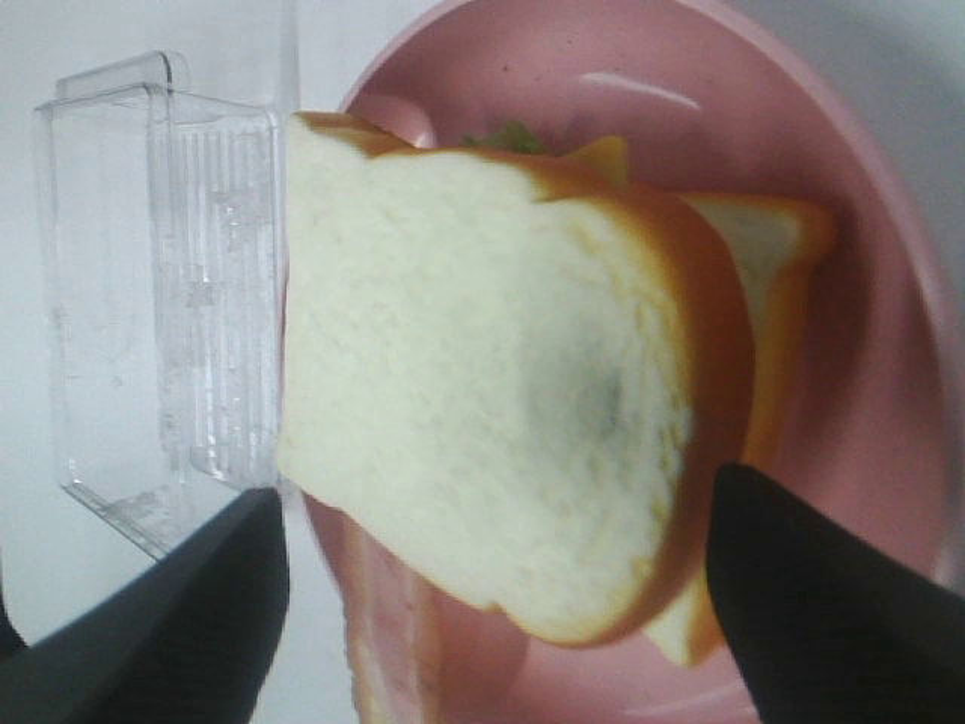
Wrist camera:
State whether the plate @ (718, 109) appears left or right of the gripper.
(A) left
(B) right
B
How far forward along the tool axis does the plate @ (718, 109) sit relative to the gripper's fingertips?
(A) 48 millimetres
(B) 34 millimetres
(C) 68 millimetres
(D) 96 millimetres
C
